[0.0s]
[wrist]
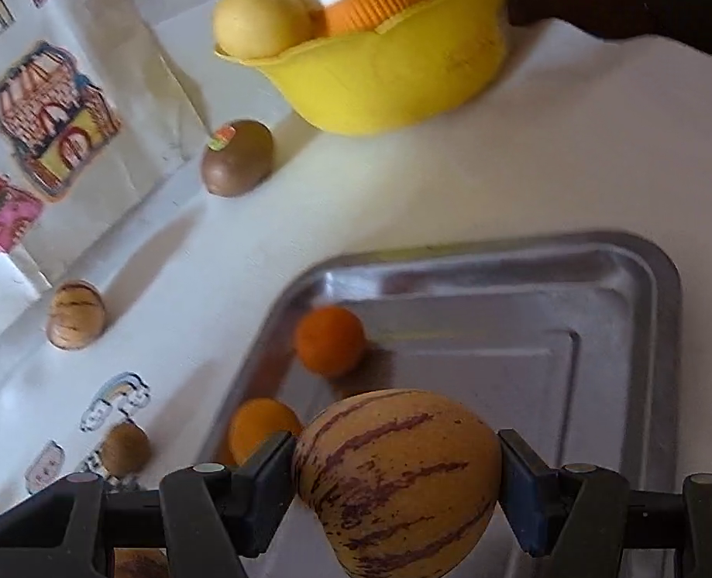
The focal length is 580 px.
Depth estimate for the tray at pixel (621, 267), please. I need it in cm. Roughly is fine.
From the lens, the tray at pixel (621, 267) is about 22 cm away.
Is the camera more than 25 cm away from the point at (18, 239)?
yes
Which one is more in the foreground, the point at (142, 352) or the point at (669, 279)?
Comparing the point at (142, 352) with the point at (669, 279), the nearer to the camera is the point at (669, 279).
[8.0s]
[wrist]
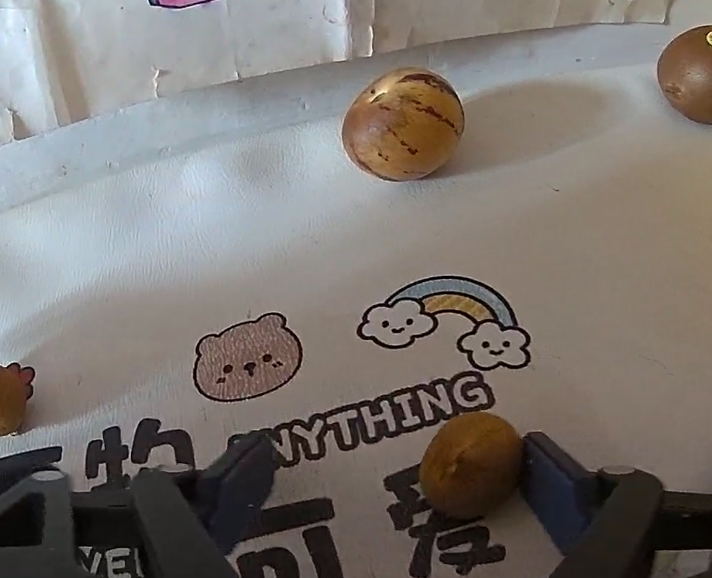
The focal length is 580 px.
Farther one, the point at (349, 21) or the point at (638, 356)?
Of the point at (349, 21) and the point at (638, 356), the one with the larger depth is the point at (349, 21).
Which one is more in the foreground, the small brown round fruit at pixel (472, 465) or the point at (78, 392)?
Comparing how far the small brown round fruit at pixel (472, 465) and the point at (78, 392) are from the camera, the nearer is the small brown round fruit at pixel (472, 465).
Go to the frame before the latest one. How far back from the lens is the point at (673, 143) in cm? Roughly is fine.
The point at (673, 143) is at a depth of 27 cm.
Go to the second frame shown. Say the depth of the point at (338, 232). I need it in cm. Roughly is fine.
Seen from the camera, the point at (338, 232) lies at a depth of 23 cm.
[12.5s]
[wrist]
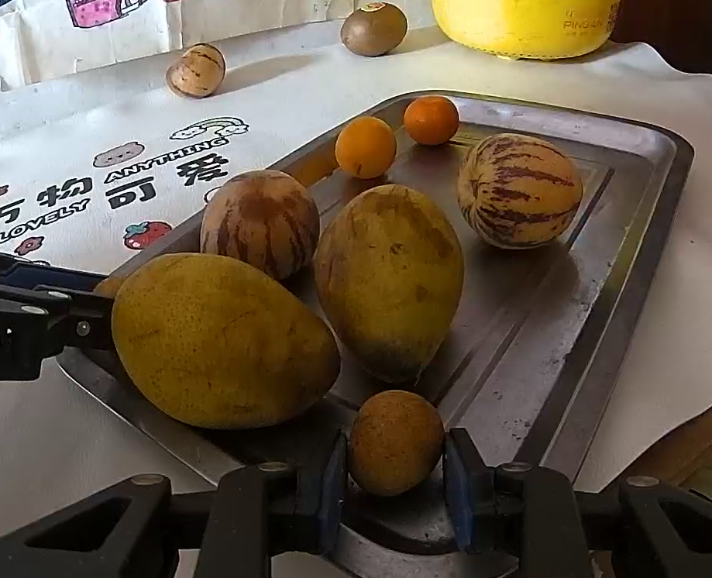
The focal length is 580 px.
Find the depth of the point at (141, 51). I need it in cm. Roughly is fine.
The point at (141, 51) lies at roughly 46 cm from the camera.
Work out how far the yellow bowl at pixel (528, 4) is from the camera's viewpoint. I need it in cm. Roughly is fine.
The z-distance from the camera to the yellow bowl at pixel (528, 4) is 41 cm.
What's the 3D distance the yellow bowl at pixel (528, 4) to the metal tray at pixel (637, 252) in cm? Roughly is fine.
The straight-line distance between the yellow bowl at pixel (528, 4) and the metal tray at pixel (637, 252) is 29 cm.
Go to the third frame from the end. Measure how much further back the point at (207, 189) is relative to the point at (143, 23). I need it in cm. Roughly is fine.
Taking the point at (143, 23) as the reference, the point at (207, 189) is farther away by 7 cm.
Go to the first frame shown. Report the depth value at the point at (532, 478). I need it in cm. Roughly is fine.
The z-distance from the camera to the point at (532, 478) is 10 cm.
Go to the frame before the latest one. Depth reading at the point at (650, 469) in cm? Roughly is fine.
Measured from the camera, the point at (650, 469) is 15 cm away.
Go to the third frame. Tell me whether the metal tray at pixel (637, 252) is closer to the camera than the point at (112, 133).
yes
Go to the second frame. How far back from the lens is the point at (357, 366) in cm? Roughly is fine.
From the look of it, the point at (357, 366) is 19 cm from the camera.
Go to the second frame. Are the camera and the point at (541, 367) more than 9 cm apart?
yes
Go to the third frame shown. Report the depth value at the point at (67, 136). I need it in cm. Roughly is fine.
The depth of the point at (67, 136) is 43 cm.
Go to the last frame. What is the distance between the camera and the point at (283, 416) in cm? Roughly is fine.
The point at (283, 416) appears at a camera distance of 17 cm.
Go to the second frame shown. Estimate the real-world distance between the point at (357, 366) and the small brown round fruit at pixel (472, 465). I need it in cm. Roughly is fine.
A string stretched from the point at (357, 366) to the small brown round fruit at pixel (472, 465) would measure 6 cm.
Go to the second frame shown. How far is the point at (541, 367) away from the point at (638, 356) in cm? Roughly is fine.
The actual distance between the point at (541, 367) and the point at (638, 356) is close to 3 cm.
